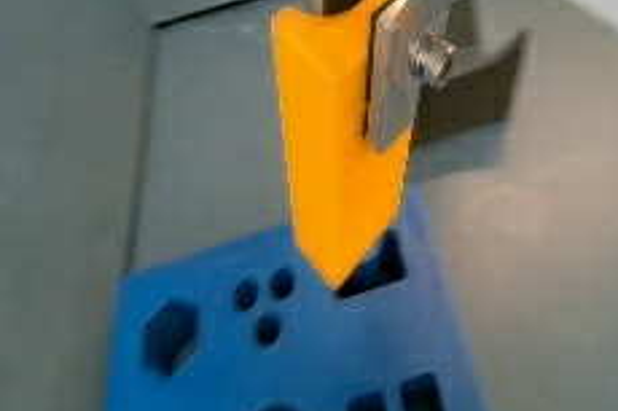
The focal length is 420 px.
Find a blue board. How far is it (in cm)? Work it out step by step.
Location: (221, 353)
Endpoints: (114, 358), (468, 358)
Size in pixels = 468 - 114 = 354 px
Actual size ~ 23.1 cm
Distance = focal length * actual size / size in pixels = 420 * 23.1 / 354 = 27.4 cm
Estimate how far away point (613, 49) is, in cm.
42.1
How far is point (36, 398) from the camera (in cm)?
28.0
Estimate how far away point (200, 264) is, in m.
0.307
